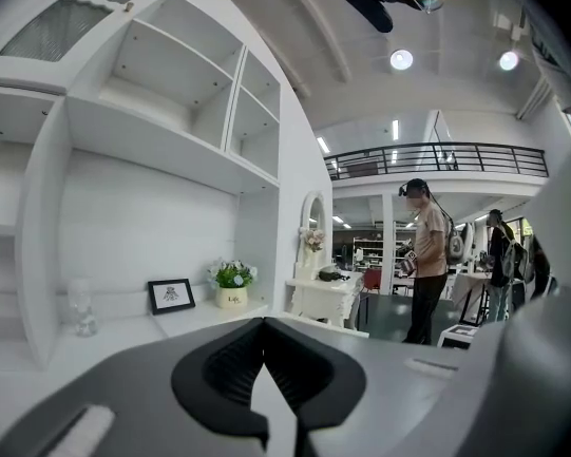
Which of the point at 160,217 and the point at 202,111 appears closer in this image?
the point at 160,217

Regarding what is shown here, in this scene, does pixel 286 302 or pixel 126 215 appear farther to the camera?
pixel 286 302

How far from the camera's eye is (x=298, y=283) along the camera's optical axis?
116.8 cm

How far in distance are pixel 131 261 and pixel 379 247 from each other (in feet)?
19.64

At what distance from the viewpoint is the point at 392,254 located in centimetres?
363.5

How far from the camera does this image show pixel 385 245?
371.1 cm

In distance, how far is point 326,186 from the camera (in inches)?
90.59

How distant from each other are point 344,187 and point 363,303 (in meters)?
3.10

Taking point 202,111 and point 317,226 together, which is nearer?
point 202,111

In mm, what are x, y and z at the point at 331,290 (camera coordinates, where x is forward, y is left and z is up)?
(1026, -322, -417)

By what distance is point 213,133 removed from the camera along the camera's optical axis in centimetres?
42.8

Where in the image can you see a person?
[427, 259]

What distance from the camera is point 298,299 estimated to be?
45.11 inches

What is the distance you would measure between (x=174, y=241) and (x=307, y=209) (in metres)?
1.16

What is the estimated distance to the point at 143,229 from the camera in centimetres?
39.5

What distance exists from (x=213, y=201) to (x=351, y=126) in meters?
5.64

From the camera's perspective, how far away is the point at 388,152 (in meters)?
4.02

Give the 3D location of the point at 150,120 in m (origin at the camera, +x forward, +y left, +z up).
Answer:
(0.228, 0.268, 0.233)
